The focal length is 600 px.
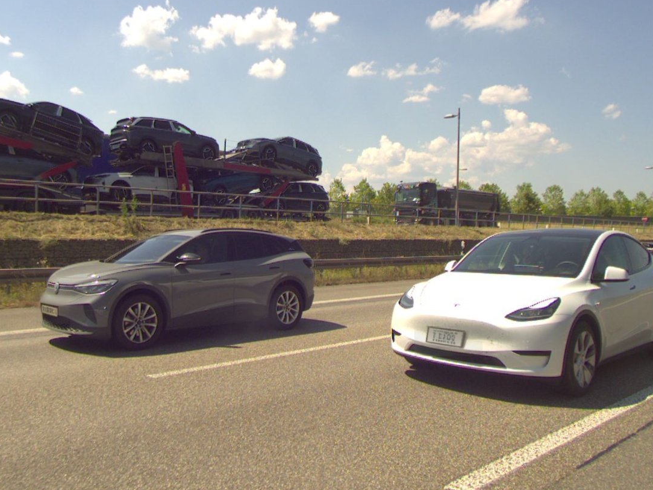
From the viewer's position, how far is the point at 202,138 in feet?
80.2

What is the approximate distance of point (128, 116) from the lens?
881 inches

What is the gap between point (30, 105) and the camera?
18813 millimetres

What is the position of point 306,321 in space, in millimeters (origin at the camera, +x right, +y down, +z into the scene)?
(-354, 1223, 10024)

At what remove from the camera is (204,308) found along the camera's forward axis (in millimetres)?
8487

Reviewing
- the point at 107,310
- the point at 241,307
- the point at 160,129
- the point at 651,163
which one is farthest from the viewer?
the point at 651,163

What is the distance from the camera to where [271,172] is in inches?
1054

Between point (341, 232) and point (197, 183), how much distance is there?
6.29 m

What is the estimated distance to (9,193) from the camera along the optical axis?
1835cm

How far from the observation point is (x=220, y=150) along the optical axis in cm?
2518

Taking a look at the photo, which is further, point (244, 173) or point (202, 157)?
point (244, 173)

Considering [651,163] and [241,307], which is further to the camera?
[651,163]

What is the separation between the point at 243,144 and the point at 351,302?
15.6m

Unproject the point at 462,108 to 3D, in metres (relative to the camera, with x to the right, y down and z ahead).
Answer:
(7.32, -7.24, 33.91)

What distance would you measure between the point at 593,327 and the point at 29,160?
18294 millimetres

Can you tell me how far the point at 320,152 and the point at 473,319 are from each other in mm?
24310

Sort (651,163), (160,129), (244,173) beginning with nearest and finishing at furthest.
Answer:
1. (160,129)
2. (244,173)
3. (651,163)

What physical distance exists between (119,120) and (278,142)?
304 inches

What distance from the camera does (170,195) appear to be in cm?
2283

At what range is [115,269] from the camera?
26.1 feet

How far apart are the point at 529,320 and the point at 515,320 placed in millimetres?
128

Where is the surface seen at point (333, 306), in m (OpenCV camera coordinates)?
(0.11, 1.23, 12.56)

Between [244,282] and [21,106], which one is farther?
[21,106]
